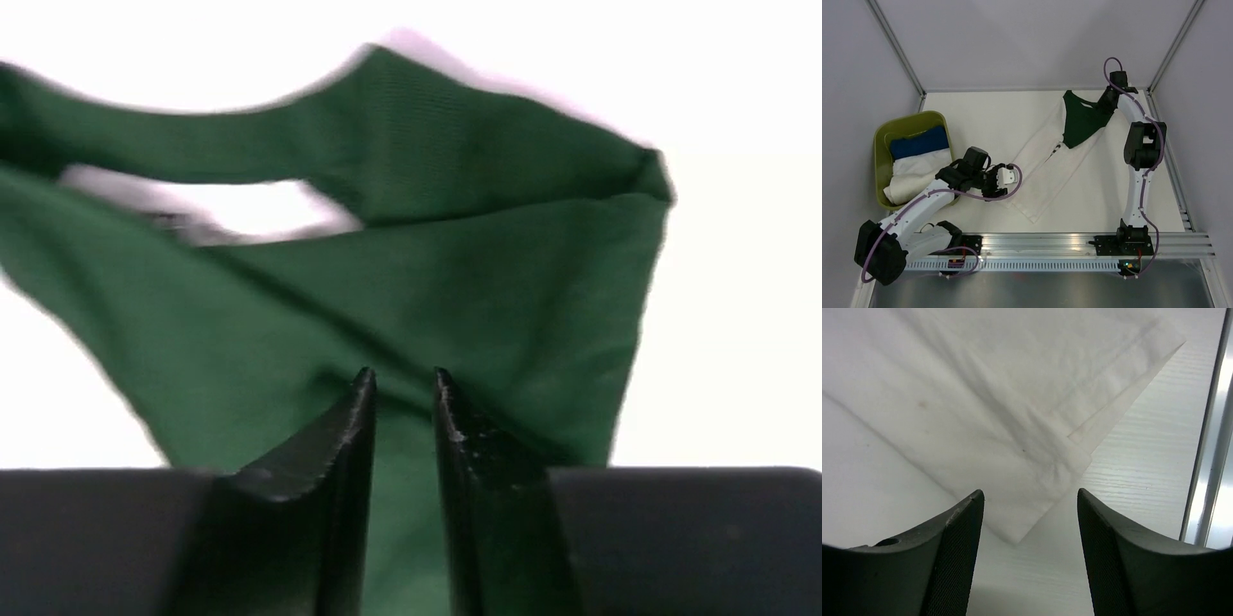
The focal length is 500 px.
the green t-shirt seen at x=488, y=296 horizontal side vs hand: right
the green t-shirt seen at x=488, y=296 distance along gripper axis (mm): 32
